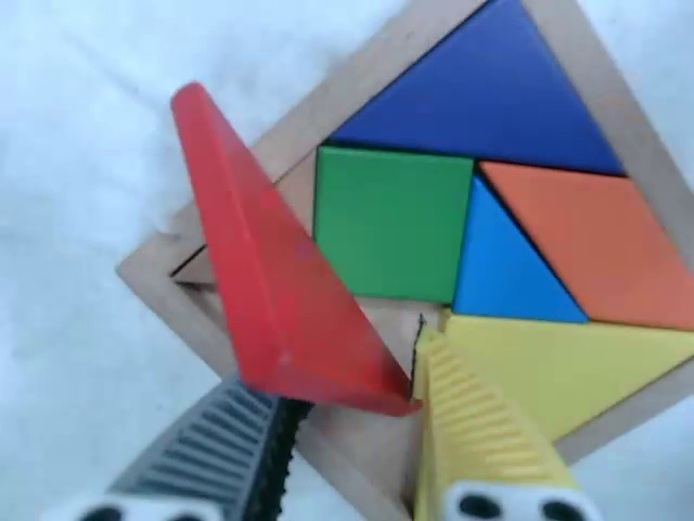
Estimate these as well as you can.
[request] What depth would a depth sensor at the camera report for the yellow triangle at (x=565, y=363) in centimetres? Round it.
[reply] 12 centimetres
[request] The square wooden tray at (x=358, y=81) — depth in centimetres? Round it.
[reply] 11 centimetres
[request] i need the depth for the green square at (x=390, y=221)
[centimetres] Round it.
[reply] 11 centimetres
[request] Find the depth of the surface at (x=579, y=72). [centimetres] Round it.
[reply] 10 centimetres
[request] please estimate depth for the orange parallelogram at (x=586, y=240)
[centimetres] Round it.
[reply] 11 centimetres
